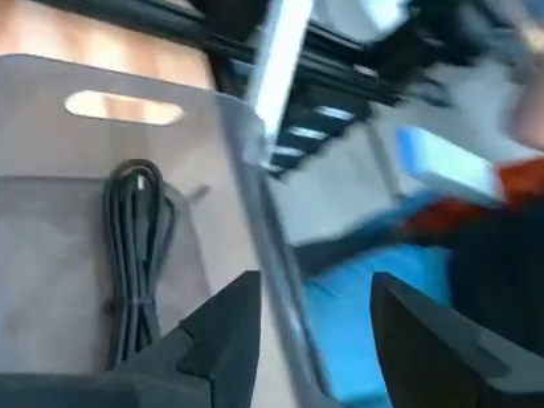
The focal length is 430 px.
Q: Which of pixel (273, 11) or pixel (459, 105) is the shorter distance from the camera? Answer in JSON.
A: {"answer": "pixel (273, 11)"}
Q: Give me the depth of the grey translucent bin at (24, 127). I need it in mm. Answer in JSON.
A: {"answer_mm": 203}
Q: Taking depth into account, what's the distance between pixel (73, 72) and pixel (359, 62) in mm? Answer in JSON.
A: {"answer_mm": 370}
